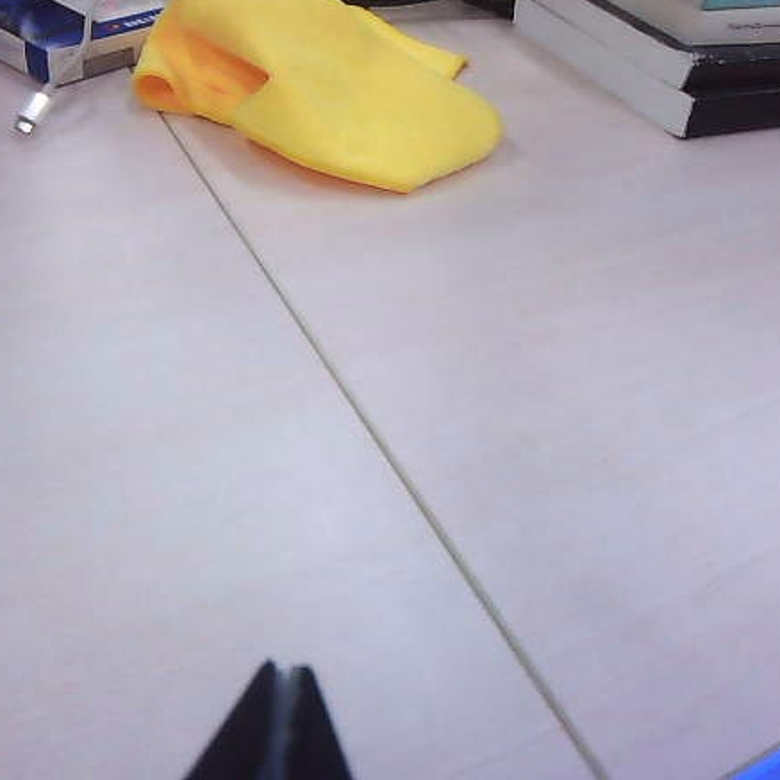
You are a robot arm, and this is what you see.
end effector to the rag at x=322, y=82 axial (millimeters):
396
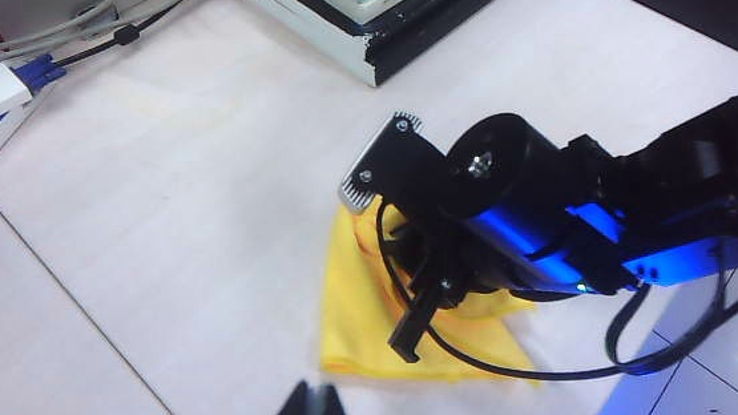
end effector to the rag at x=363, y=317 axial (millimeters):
269
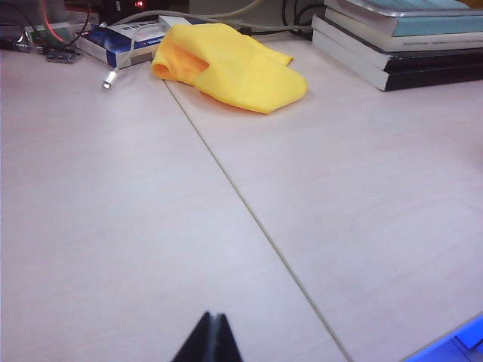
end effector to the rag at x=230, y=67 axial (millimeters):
396
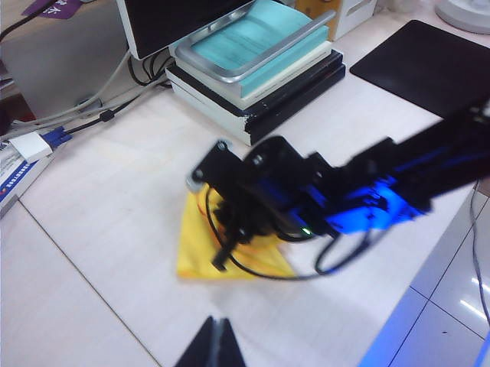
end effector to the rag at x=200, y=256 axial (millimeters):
291
